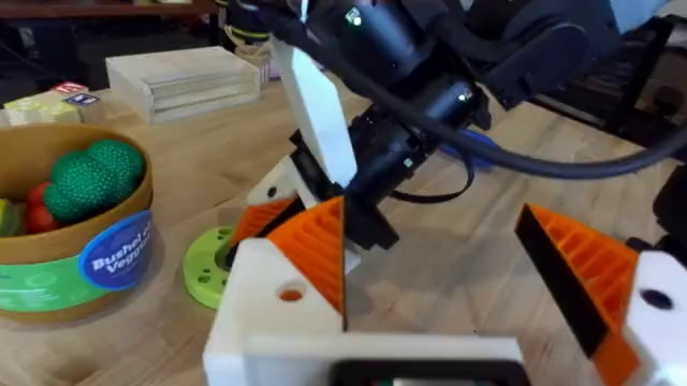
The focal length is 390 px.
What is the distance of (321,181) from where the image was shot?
0.274 metres

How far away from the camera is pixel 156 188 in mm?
427

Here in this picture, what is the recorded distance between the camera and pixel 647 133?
1.506 m

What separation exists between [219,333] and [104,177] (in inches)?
9.01

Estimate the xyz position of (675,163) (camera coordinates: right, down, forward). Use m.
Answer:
(0.644, -0.065, 0.752)

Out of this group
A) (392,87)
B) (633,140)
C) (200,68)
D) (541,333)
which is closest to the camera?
(392,87)

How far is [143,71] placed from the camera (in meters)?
0.536

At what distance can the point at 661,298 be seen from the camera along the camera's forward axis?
11.0cm

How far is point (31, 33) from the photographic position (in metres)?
1.214

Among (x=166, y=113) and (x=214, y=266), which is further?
(x=166, y=113)

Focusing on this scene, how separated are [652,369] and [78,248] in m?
0.280

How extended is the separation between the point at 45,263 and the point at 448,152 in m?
0.521

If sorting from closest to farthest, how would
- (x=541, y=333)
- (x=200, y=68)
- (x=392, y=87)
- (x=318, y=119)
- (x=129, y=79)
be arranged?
1. (x=318, y=119)
2. (x=392, y=87)
3. (x=541, y=333)
4. (x=129, y=79)
5. (x=200, y=68)

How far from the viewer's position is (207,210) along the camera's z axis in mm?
412

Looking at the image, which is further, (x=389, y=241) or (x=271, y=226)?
(x=271, y=226)

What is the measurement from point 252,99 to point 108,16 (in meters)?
0.963

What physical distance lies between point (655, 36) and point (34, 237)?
6.166ft

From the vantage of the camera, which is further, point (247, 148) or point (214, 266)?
point (247, 148)

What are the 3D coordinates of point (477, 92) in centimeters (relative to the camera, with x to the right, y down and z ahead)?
(9.2, -7.1, 26.5)

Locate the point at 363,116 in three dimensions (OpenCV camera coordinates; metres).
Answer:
(0.016, -0.058, 0.282)

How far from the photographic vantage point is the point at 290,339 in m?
0.092

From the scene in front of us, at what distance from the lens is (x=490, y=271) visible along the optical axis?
41.5 centimetres

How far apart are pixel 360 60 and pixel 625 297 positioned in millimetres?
197
